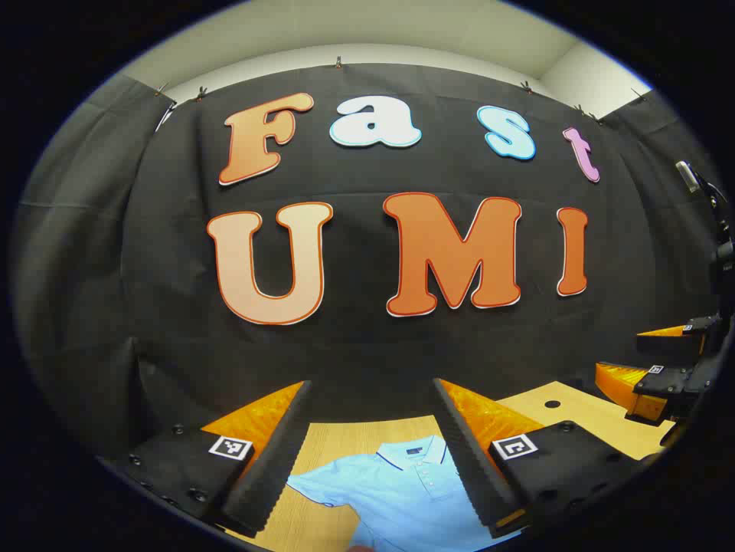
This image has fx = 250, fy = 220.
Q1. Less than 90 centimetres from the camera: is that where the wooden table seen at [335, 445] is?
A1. Yes.

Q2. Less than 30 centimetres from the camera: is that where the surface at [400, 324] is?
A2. No.

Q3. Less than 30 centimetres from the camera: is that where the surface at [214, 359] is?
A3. No.

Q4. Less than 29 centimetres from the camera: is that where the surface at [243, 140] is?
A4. No.

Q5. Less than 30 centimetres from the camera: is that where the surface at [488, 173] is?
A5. No.

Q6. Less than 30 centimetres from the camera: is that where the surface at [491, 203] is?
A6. No.

